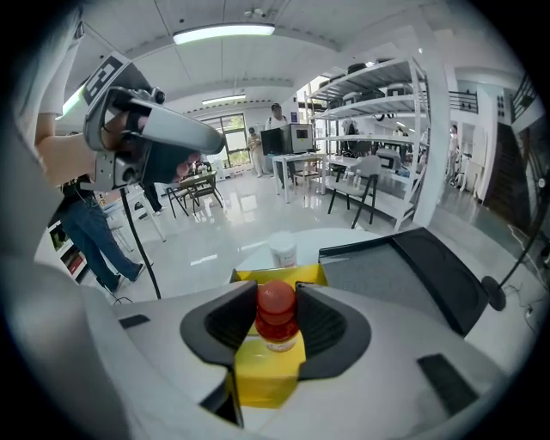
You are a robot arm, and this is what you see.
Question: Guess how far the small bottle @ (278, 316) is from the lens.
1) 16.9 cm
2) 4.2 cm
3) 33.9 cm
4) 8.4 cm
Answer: 4)

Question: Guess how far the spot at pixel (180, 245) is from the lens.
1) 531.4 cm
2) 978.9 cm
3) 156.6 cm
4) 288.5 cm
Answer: 3)

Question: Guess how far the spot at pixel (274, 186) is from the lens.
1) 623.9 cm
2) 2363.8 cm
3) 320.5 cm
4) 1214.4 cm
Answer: 3)

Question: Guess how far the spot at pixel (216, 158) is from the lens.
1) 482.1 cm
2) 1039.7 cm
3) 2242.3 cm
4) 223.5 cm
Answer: 1)

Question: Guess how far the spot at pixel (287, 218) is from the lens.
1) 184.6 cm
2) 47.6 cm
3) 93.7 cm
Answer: 1)

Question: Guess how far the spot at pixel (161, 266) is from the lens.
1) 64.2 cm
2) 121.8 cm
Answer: 2)

